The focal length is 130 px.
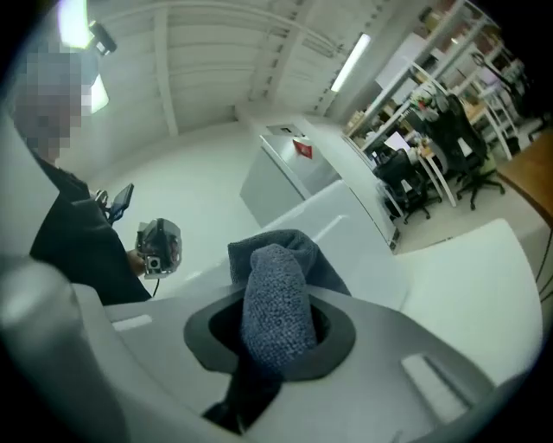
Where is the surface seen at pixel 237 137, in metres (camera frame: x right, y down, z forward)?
(-0.476, -0.999, 1.392)

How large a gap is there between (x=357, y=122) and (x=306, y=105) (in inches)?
41.60

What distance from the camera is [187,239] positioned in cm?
86.9

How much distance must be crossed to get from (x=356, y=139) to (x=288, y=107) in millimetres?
1484

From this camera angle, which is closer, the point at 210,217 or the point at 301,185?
the point at 301,185

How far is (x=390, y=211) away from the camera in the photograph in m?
1.693

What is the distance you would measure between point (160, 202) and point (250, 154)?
101.6 centimetres

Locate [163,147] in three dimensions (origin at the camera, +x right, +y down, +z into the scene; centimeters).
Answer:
(-124.1, -79.3, 105.6)

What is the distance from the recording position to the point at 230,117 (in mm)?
1558

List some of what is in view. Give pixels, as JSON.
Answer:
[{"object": "bunched cloth", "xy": [274, 298]}, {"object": "microwave", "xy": [342, 227]}]

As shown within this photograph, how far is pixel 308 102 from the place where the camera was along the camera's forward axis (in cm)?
203.4

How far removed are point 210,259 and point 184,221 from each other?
372mm

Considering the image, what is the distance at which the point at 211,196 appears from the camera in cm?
104.3

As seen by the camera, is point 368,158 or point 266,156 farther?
point 368,158

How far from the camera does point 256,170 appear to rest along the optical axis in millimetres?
761

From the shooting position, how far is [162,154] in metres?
1.024

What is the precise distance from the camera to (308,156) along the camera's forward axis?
71.7cm

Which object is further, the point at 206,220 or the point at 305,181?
the point at 206,220
